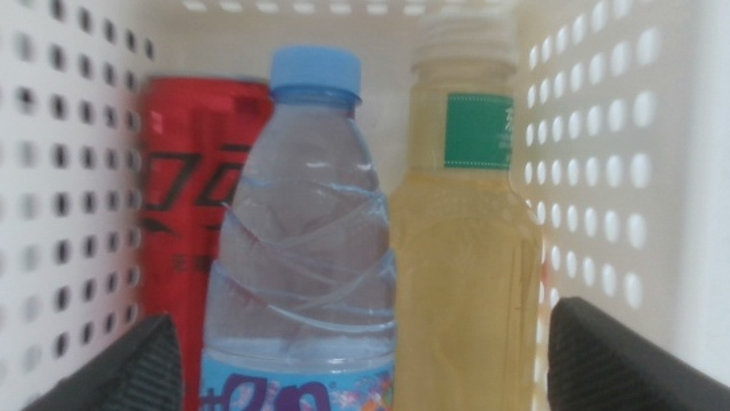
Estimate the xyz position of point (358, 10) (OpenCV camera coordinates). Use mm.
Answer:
(-3, -83, 257)

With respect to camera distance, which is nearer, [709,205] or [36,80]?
[36,80]

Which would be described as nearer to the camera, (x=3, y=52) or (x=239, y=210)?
(x=3, y=52)

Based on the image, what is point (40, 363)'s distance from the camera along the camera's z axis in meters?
0.188

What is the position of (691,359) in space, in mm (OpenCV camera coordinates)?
(143, 67, 271)

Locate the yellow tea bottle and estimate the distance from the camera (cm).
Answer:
(465, 265), 21.7 cm

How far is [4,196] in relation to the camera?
168mm

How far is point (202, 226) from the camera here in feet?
0.776

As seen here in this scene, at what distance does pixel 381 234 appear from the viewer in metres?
0.205

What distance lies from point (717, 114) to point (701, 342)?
0.328 ft

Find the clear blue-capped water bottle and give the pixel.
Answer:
[304, 237]

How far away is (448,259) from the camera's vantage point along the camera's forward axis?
0.218 meters

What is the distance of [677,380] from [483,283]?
0.422 feet

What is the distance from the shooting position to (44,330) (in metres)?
0.190

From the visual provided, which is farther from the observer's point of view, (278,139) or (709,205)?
(709,205)

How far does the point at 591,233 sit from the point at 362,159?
3.06 inches

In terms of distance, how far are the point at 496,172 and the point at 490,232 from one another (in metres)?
0.023

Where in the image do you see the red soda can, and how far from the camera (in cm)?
[190,225], 23.6 cm

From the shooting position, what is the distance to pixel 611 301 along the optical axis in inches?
6.97

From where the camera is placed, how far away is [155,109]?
240mm
